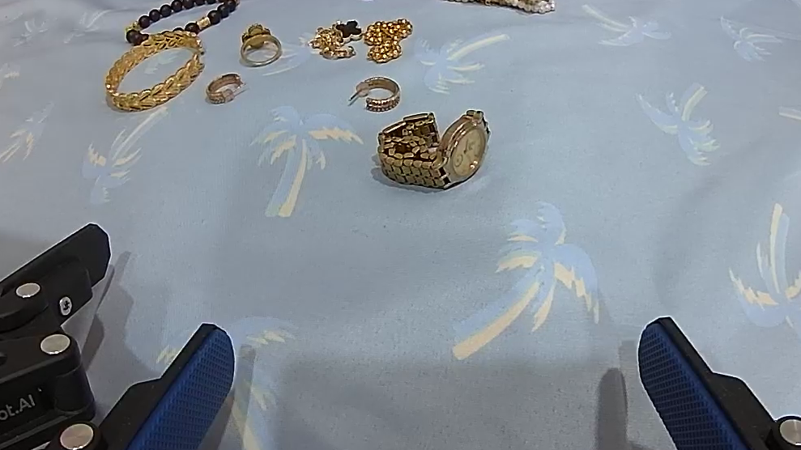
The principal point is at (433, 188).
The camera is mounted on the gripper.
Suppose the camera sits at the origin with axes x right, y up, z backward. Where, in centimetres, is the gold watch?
(-0.1, 1.3, -16.6)
